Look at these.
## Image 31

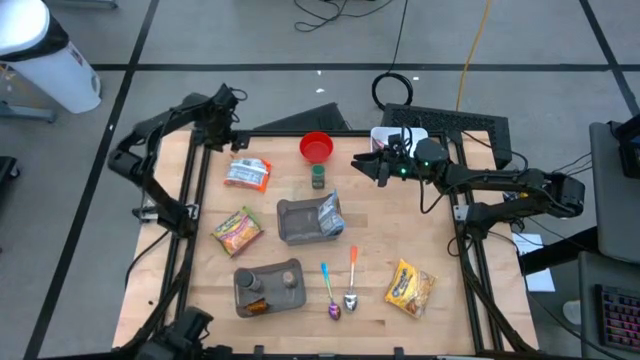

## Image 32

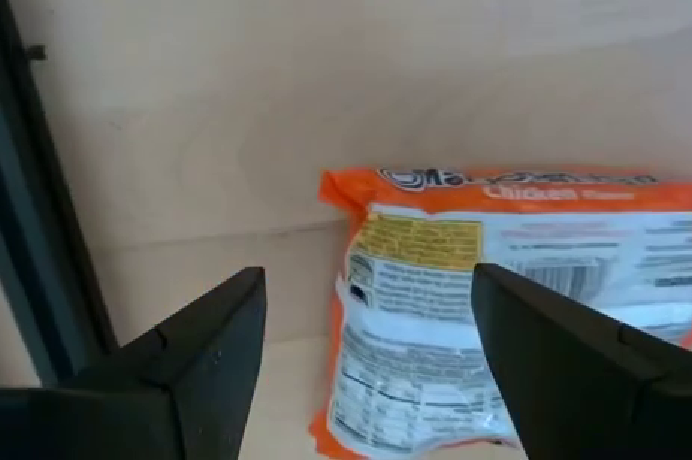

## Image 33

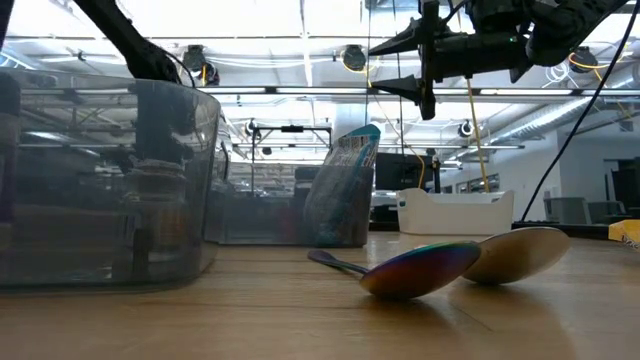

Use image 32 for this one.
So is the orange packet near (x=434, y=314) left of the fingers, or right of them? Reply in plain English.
To bring the tool in line with the orange packet near (x=434, y=314), nudge it right.
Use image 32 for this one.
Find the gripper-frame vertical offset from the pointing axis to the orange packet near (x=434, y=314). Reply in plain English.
Measured in the wrist cam image, the orange packet near (x=434, y=314)'s vertical distance from the end effector's aim line is 0.020 m down.
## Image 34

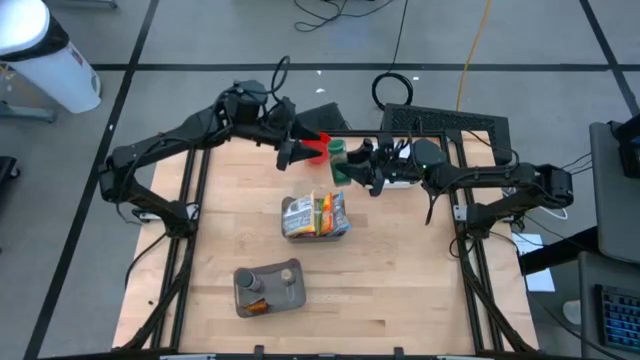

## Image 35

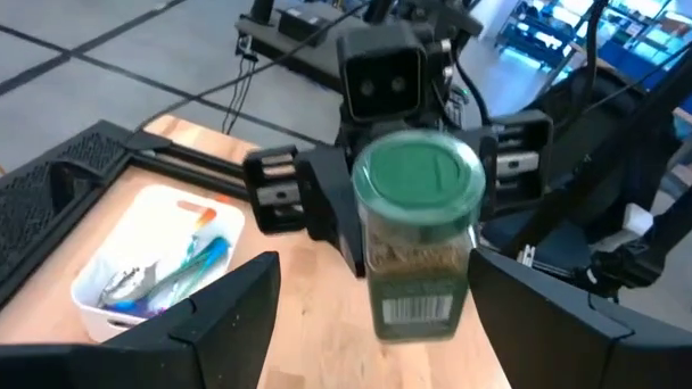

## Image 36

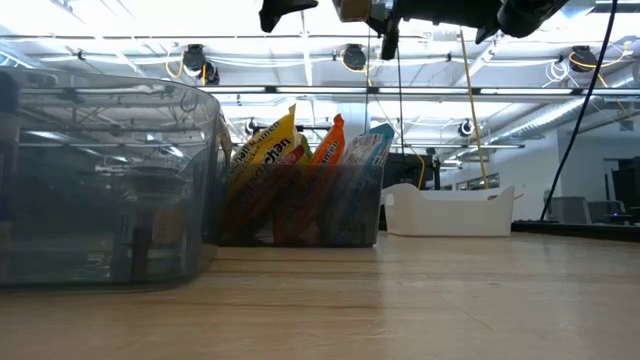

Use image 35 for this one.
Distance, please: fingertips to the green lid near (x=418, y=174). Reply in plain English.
From the end effector fingertips to the green lid near (x=418, y=174) it is 0.036 m.
